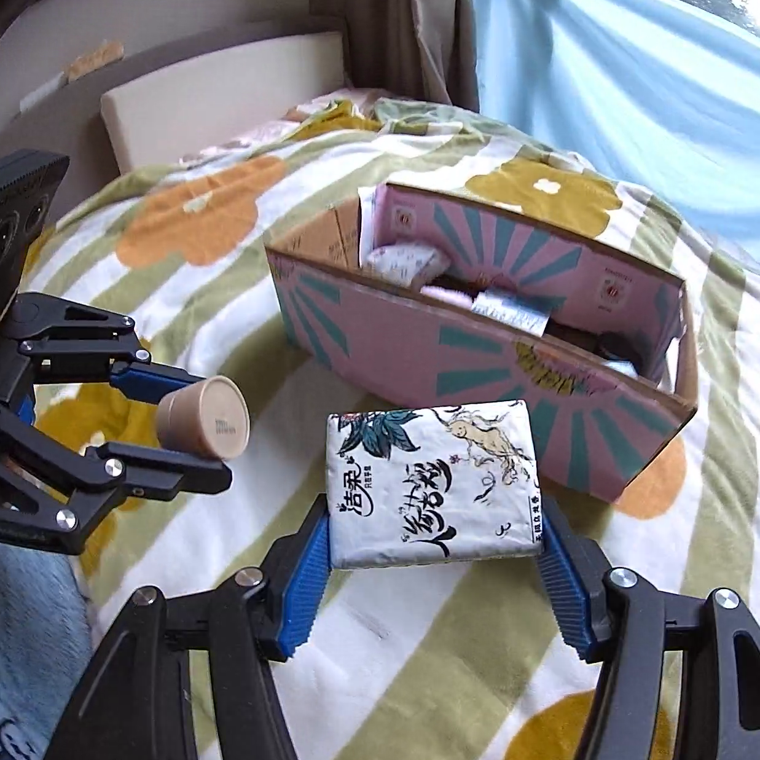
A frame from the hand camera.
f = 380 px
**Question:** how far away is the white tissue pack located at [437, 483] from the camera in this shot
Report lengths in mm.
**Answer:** 103 millimeters

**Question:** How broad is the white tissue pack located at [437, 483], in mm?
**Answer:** 60 millimeters

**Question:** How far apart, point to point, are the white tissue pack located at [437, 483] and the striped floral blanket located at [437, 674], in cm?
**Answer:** 16.6 centimeters

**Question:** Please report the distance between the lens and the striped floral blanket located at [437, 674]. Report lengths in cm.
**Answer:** 18.9 centimeters

